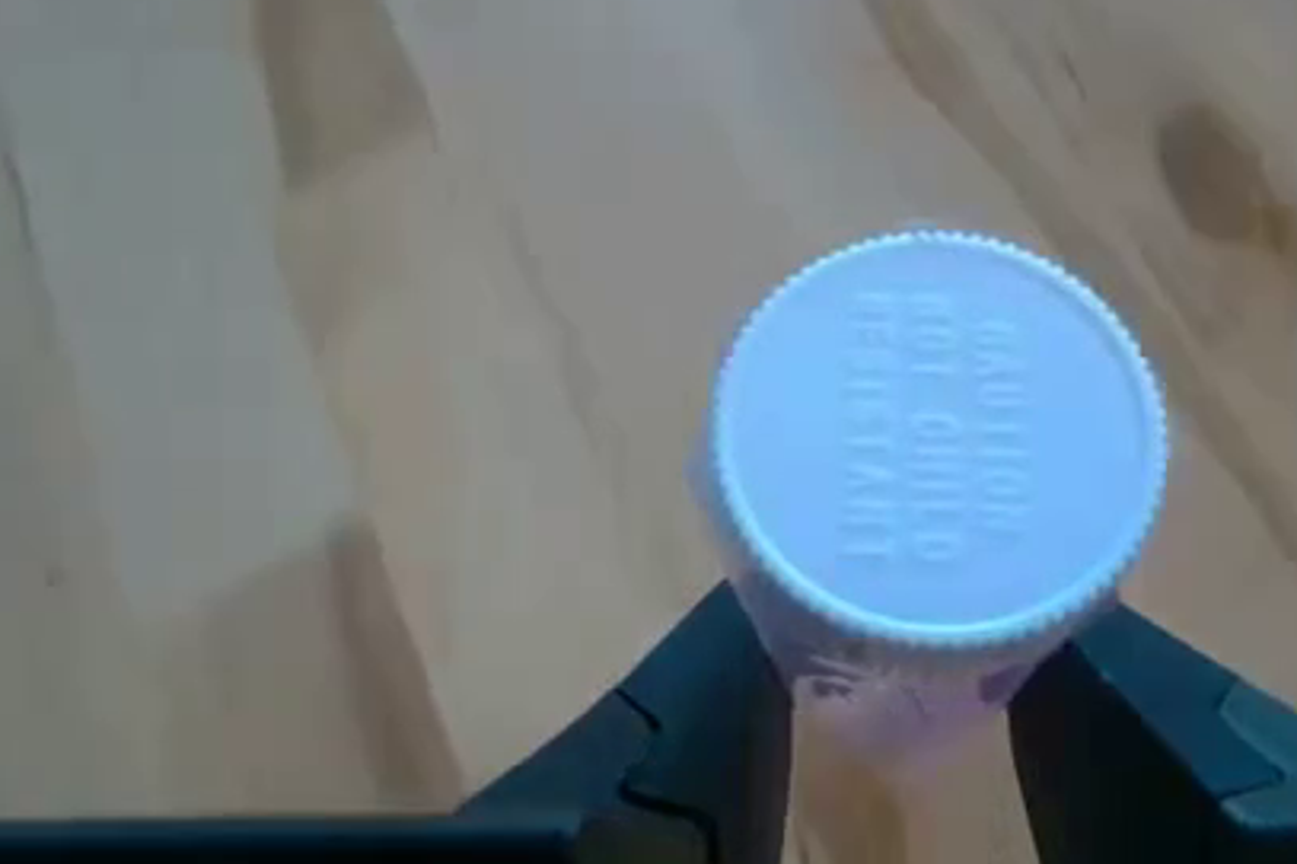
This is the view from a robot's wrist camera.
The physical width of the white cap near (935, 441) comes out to 1.0 inches.
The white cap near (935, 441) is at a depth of 2.4 inches.
